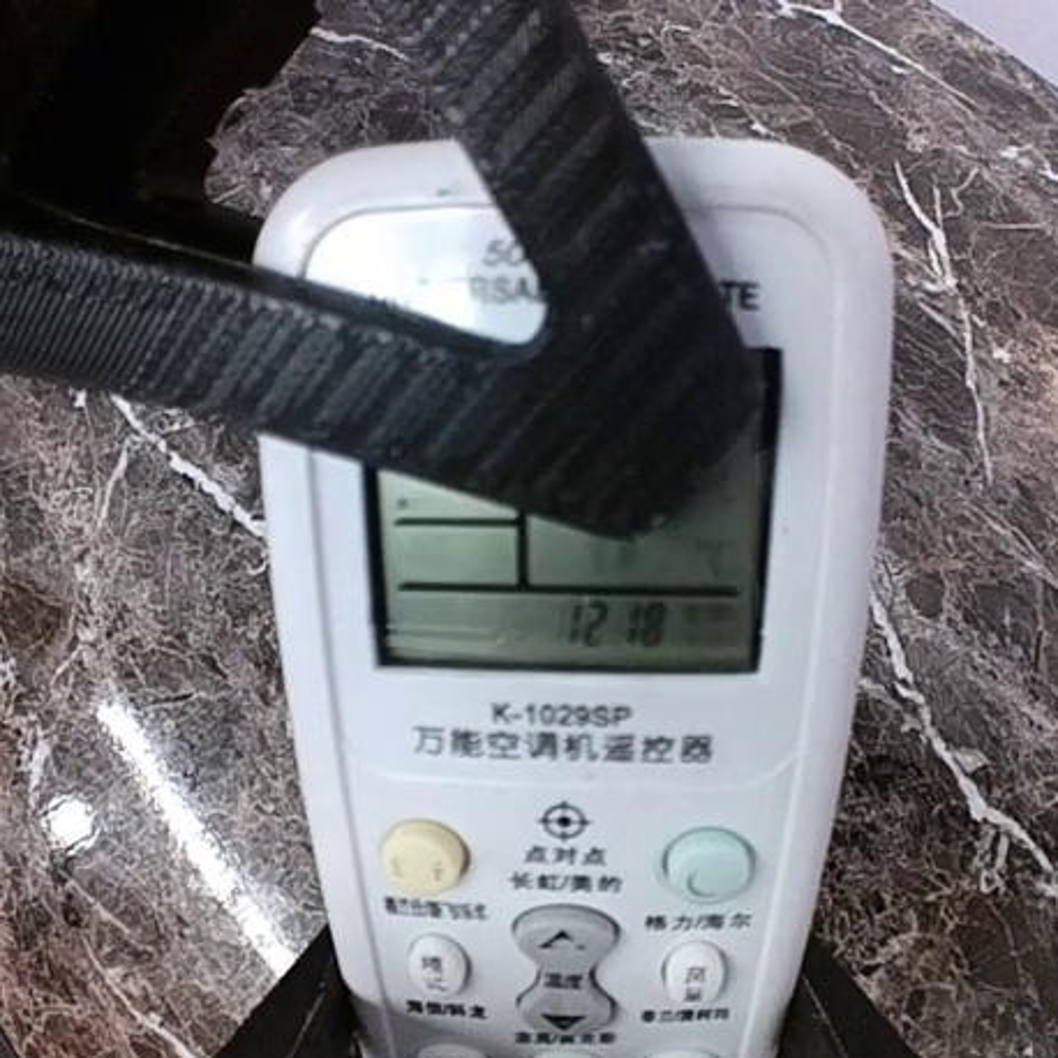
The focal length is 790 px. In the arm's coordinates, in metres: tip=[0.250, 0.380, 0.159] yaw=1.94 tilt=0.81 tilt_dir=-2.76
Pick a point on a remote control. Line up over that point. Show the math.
Remote control: pixel (567, 763)
Where the gripper would land: (569, 958)
Error right in the image ≈ 0.000 m
Error up in the image ≈ 0.022 m
Image right, in the arm's axes = (cos(yaw), sin(yaw)) = (cos(1.94), sin(1.94)) = (-0.361, 0.933)
Image up, in the arm's axes = (-sin(yaw), cos(yaw)) = (-0.933, -0.361)
Move = error right · image right + error up · image up = 0.000 · (-0.361, 0.933) + 0.022 · (-0.933, -0.361) = (-0.021, -0.008) m
Target = tip + move = (0.250, 0.380) + (-0.021, -0.008) = (0.229, 0.372) m
Distance to move = √((-0.021)² + (-0.008)²) = 0.022 m
Lined up before moving (within 0.02 m)? 0.022 ≥ 0.02, so no
